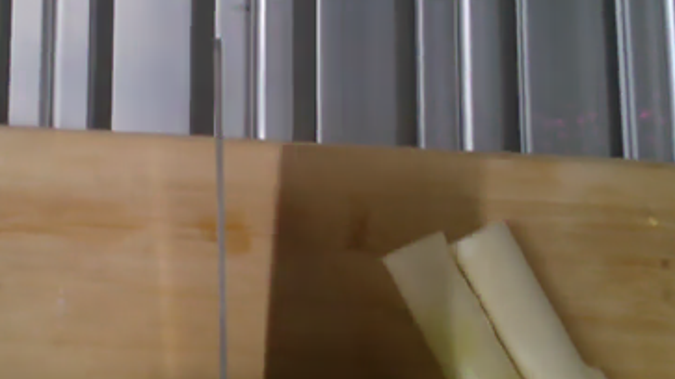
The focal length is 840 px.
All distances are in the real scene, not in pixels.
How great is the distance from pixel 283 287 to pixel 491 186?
82mm

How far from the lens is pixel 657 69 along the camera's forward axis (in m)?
0.34

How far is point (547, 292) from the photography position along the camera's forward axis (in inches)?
11.85

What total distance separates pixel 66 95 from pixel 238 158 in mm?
75

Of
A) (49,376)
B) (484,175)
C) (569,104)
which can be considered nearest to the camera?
(49,376)

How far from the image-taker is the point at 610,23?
341 millimetres

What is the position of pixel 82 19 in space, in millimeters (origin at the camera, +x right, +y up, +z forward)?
(-100, 67, 323)

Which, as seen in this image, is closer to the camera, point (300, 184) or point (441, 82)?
point (300, 184)

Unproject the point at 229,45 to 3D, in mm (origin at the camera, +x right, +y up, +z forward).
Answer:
(-42, 56, 326)

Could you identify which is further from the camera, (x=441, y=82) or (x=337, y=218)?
(x=441, y=82)

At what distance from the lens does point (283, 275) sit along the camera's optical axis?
295 mm

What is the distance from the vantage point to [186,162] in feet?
0.98

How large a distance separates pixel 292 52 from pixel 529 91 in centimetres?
9.1

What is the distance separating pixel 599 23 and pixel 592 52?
0.041 feet

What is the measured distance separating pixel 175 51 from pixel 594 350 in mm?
187

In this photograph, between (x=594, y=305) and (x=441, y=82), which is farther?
(x=441, y=82)

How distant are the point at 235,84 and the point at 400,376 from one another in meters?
0.13

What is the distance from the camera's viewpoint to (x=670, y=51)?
340 millimetres

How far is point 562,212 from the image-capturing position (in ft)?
1.01

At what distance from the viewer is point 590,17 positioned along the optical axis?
34.0 cm

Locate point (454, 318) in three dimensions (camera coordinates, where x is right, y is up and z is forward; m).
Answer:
(0.039, -0.043, 0.287)

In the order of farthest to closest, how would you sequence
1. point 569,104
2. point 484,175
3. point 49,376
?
point 569,104, point 484,175, point 49,376

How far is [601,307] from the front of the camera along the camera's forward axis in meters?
0.30
